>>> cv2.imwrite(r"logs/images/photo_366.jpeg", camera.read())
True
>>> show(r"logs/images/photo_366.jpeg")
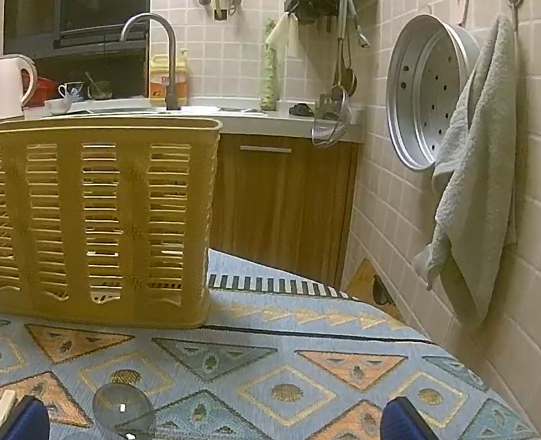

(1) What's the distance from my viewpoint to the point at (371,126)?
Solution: approximately 105.4 cm
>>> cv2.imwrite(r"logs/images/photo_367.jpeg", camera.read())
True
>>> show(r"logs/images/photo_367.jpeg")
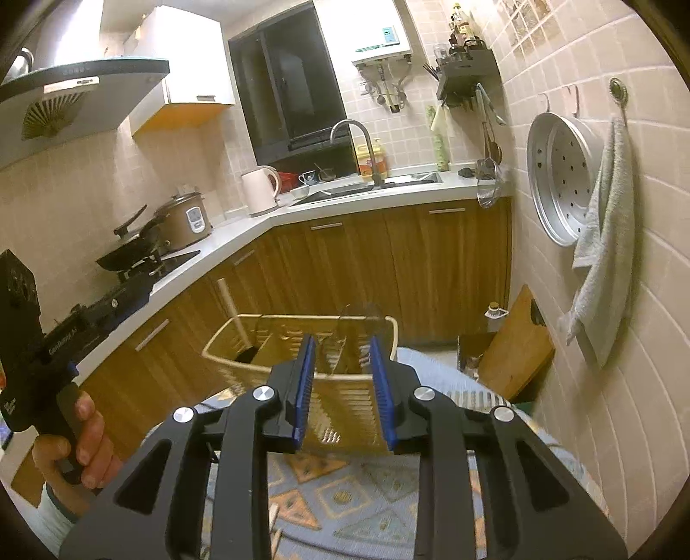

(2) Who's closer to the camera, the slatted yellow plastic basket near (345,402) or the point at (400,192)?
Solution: the slatted yellow plastic basket near (345,402)
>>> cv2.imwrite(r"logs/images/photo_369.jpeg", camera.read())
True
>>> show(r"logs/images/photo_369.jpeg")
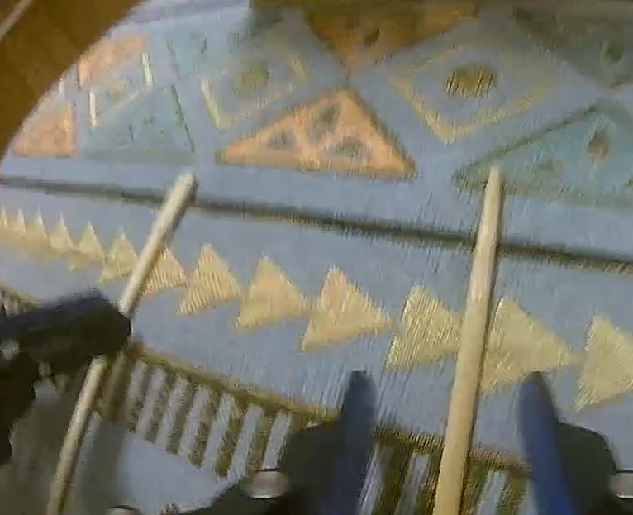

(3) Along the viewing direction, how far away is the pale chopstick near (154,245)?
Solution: approximately 20.4 cm
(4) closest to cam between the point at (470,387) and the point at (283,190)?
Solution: the point at (470,387)
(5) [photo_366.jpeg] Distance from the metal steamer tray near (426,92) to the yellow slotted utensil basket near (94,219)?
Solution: approximately 65.5 cm
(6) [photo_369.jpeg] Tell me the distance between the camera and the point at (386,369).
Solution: approximately 14.3 cm
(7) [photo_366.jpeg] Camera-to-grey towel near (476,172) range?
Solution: approximately 44.9 cm
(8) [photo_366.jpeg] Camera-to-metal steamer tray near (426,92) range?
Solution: approximately 70.6 cm
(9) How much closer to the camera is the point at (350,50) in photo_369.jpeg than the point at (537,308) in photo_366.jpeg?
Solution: 19.2 cm
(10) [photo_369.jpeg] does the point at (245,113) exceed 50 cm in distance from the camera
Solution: no
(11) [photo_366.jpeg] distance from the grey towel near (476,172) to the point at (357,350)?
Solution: approximately 29.0 cm
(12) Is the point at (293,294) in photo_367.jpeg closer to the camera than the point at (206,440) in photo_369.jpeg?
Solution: no
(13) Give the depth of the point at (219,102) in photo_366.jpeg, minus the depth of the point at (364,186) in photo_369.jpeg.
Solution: 146.2 cm
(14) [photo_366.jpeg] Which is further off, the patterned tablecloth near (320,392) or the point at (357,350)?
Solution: the point at (357,350)
